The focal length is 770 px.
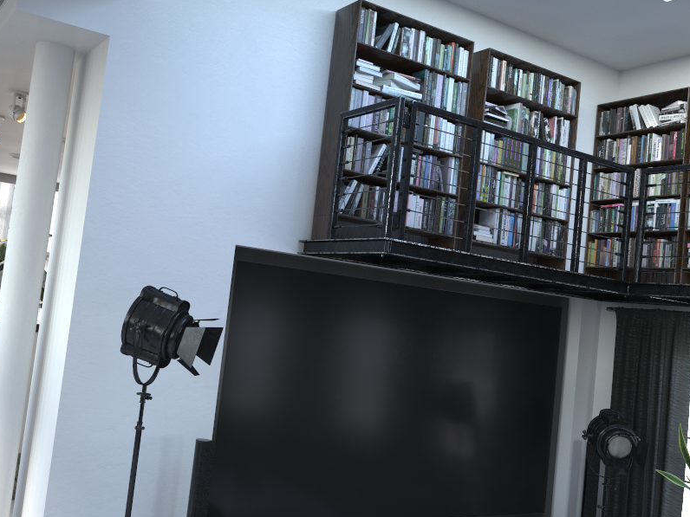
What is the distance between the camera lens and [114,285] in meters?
4.45

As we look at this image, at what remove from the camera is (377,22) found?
17.8 ft

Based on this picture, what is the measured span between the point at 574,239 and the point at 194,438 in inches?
113

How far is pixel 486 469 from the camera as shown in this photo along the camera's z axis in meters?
6.31

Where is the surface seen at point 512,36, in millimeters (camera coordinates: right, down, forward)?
(1364, -1809, 6304)

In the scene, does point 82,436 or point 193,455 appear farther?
point 193,455

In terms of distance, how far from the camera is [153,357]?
3865mm

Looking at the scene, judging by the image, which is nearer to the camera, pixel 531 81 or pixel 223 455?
pixel 223 455

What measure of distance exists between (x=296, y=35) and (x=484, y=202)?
1.83 m

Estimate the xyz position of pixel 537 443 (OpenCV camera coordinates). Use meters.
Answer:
(1.63, 1.58, 6.65)

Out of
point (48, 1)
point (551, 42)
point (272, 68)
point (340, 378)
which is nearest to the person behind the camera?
point (48, 1)

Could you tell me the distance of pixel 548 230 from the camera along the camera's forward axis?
6.15 meters

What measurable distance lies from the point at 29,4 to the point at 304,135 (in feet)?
6.19

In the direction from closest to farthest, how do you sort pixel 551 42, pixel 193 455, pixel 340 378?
pixel 193 455
pixel 340 378
pixel 551 42

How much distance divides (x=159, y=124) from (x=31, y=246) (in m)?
1.07

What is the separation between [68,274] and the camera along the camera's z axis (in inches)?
176

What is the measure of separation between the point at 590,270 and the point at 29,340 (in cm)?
465

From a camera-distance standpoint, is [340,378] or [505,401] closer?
[340,378]

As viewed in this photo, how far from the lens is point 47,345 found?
4654 millimetres

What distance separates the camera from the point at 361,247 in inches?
181

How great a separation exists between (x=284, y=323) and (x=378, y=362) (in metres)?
0.86

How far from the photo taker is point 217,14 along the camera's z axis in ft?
15.8

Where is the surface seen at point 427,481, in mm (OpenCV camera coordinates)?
(632, 1707, 5958)
